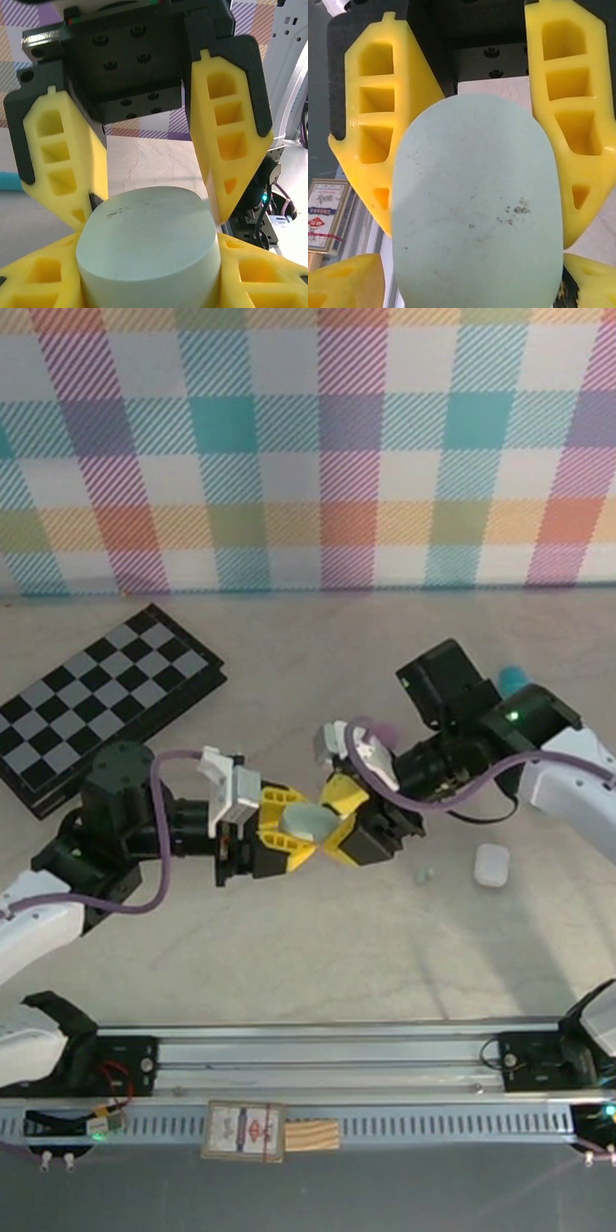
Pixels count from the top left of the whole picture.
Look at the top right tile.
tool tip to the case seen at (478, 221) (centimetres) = 2.5
